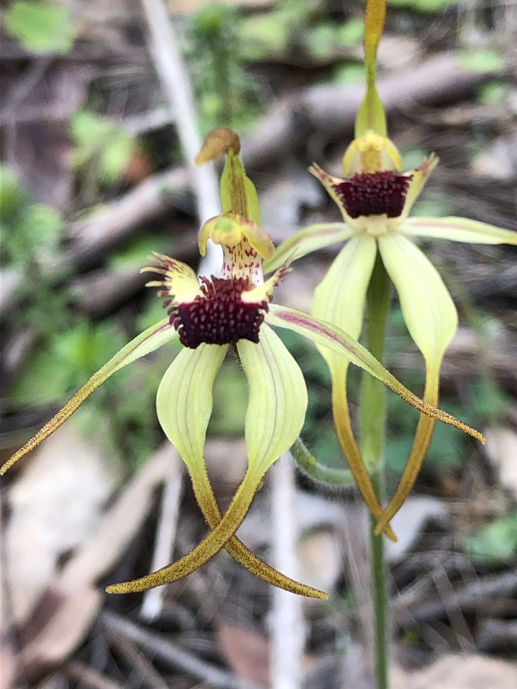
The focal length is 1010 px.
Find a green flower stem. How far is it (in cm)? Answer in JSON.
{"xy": [319, 468], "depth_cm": 13.8}
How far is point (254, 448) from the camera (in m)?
0.124
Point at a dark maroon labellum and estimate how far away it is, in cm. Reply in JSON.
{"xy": [218, 314], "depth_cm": 12.9}
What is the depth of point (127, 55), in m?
0.360
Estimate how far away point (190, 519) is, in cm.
20.7
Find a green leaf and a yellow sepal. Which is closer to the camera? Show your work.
Green leaf: pixel (101, 145), depth ≈ 29.8 cm
Yellow sepal: pixel (349, 318), depth ≈ 14.1 cm
Comparison: 14.1 < 29.8
Closer to the camera: yellow sepal
